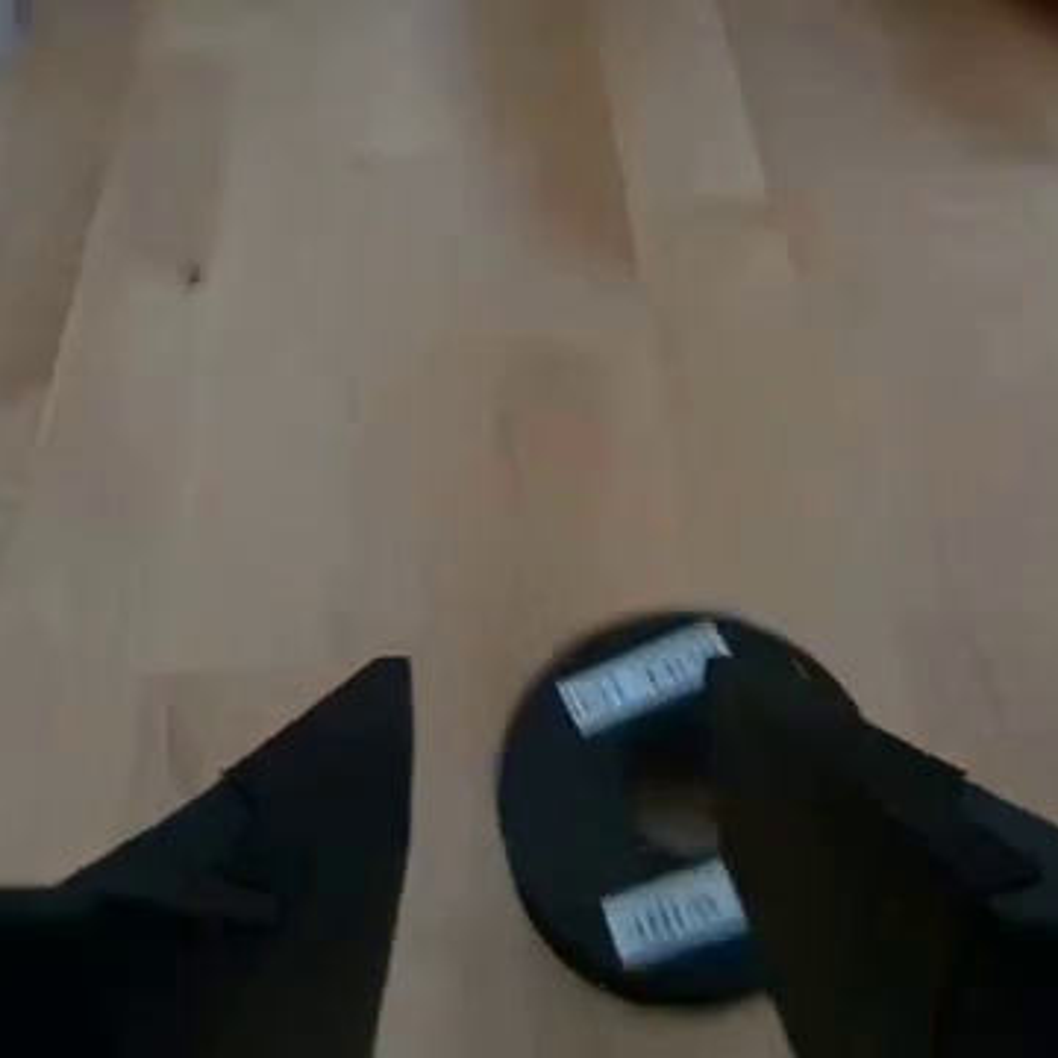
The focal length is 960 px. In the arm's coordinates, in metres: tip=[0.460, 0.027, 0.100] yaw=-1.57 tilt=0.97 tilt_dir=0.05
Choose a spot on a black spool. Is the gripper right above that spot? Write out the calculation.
Black spool: at (586, 853)
Where the gripper would land: (557, 864)
Offset right in the picture ≈ 0.006 m
Offset up in the picture ≈ 0.001 m
Picture right, in the arm's axes = (cos(yaw), sin(yaw)) = (cos(-1.57), sin(-1.57)) = (0.001, -1.000)
Picture up, in the arm's axes = (-sin(yaw), cos(yaw)) = (1.000, 0.001)
Move = offset right × picture right + offset up × picture up = 0.006 × (0.001, -1.000) + 0.001 × (1.000, 0.001) = (0.001, -0.006) m
Goal = tip + move = (0.460, 0.027) + (0.001, -0.006) = (0.461, 0.021) m
Length of the move = √(0.001² + (-0.006)²) = 0.006 m
Lined up (within 0.02 m)? 0.006 < 0.02, so yes
